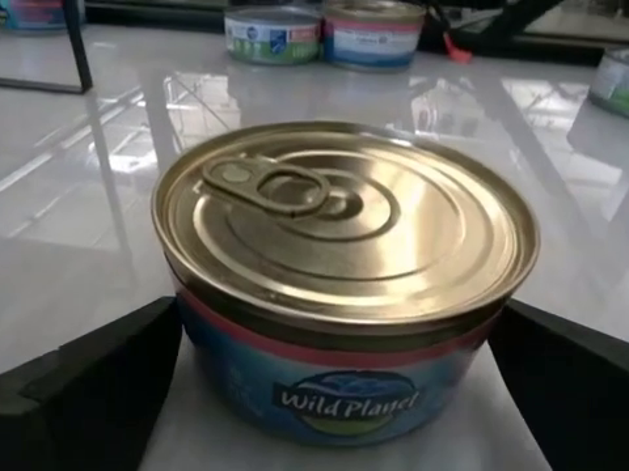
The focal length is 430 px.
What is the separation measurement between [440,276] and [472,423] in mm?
48

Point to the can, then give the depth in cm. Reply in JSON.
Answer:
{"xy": [347, 262], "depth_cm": 8.2}

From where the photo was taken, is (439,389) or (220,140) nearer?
(439,389)

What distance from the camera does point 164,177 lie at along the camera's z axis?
9.7cm

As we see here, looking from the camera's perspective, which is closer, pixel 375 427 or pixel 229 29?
pixel 375 427

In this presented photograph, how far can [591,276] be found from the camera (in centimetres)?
15.4

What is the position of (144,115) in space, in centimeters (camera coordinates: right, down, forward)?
(-10.1, -7.1, 24.7)

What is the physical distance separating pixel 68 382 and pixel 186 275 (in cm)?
2.6

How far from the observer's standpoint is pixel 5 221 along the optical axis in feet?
0.507

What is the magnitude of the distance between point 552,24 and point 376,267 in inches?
20.67

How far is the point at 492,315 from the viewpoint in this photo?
0.265 ft

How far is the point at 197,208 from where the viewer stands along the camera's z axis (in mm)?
92

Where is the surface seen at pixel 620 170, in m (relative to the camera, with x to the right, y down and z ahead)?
(0.162, -0.034, 0.230)

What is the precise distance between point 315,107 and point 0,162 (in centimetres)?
17.6

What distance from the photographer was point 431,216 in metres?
0.095

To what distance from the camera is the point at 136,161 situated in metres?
0.201

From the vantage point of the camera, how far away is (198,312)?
8.2cm
